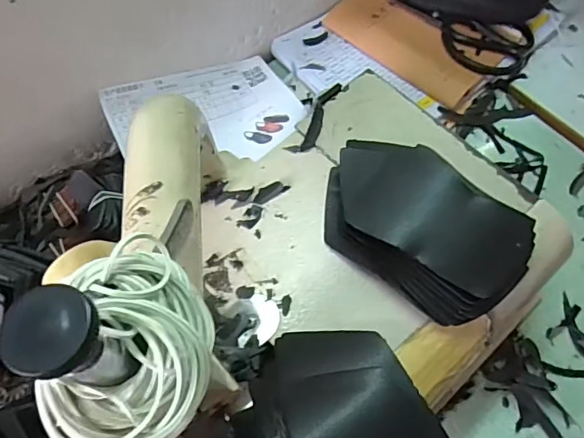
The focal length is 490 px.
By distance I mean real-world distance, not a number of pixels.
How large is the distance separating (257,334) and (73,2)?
0.312 m

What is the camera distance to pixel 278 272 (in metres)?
0.352

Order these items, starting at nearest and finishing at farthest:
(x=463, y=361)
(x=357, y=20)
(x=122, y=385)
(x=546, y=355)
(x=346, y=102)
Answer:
(x=122, y=385) → (x=463, y=361) → (x=346, y=102) → (x=546, y=355) → (x=357, y=20)

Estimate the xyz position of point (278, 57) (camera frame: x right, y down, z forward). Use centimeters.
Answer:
(-1.6, -19.8, 59.9)

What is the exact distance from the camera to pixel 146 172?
10.22 inches

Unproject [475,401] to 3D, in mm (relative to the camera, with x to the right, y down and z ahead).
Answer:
(166, 165, 441)

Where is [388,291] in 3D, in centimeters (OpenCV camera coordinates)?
(6.7, 5.0, 33.8)

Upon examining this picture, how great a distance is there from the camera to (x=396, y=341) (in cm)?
32.6

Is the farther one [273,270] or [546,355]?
[546,355]

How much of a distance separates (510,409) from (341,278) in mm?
222

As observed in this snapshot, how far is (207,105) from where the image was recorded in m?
0.553

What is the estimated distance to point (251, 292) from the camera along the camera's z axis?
0.347m

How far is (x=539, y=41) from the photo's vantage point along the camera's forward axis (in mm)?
578

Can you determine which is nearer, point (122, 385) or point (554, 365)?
point (122, 385)

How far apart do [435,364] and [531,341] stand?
0.620 ft

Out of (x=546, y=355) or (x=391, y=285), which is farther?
(x=546, y=355)

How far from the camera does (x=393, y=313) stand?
0.332 metres

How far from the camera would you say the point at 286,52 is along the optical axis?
0.598m

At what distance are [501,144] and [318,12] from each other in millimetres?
277

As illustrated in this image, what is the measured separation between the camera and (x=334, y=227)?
36.3cm

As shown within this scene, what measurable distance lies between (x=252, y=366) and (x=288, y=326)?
0.036 metres

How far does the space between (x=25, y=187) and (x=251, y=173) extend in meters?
0.280

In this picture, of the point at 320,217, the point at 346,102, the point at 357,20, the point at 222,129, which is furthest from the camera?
the point at 357,20
